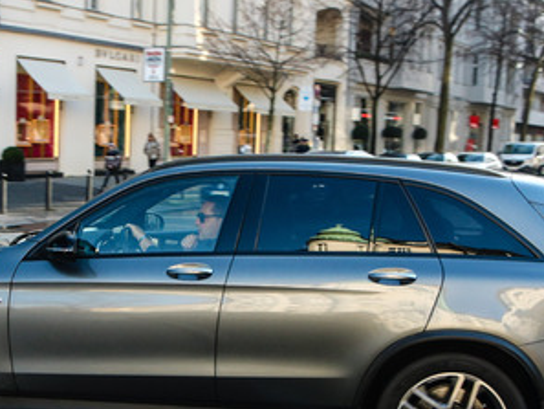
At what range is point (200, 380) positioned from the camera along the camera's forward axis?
16.4ft

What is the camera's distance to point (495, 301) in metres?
4.90

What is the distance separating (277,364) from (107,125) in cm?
3129

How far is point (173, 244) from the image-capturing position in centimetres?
515

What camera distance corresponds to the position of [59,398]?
5131 mm

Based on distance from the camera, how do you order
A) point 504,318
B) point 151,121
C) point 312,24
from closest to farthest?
point 504,318, point 151,121, point 312,24

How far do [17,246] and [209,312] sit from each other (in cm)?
116

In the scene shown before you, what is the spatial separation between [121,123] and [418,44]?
3030 cm

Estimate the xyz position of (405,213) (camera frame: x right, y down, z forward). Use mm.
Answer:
(682, 49, 5111)

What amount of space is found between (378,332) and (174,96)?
114 ft

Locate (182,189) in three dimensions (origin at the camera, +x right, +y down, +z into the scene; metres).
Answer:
(-0.48, -0.08, 5.23)

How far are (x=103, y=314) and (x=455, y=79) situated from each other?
66777mm

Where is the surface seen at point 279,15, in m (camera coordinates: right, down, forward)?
(0.27, -7.78, 41.05)

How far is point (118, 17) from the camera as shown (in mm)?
35422

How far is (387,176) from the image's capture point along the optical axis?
5.18 meters

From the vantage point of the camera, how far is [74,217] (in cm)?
524

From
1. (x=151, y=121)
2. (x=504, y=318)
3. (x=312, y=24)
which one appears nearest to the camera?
(x=504, y=318)

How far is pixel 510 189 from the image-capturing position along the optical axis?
5218mm

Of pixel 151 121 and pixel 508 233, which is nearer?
pixel 508 233

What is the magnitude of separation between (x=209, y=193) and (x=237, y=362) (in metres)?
0.91

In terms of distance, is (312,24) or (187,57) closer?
(187,57)

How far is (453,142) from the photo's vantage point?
230 ft

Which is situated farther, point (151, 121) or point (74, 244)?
point (151, 121)
